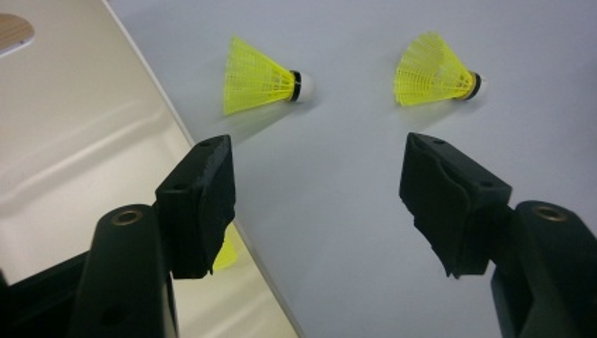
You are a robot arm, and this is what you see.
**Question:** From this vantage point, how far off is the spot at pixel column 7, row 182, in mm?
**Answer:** The spot at pixel column 7, row 182 sits about 249 mm away.

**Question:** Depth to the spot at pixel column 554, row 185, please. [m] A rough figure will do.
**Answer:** Roughly 0.29 m.

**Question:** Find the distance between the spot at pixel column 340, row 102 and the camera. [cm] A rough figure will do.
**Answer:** It's about 29 cm away.

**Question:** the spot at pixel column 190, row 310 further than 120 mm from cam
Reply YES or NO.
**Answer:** YES

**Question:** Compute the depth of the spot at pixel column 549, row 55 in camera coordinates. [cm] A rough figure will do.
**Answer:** I'd estimate 32 cm.

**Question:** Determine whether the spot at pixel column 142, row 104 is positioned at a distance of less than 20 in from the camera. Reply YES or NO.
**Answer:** YES

